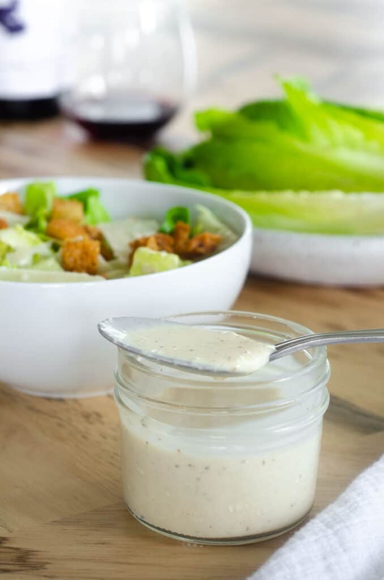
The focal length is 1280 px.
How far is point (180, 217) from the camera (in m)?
0.609
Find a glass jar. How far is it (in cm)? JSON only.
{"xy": [222, 438], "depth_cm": 42.7}
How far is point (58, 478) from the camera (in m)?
0.482
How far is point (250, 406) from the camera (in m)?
0.426
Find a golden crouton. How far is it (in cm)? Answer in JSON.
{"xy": [153, 243], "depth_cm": 55.4}
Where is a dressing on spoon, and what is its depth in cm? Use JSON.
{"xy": [201, 347], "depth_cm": 44.6}
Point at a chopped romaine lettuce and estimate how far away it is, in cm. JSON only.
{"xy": [154, 261], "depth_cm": 52.5}
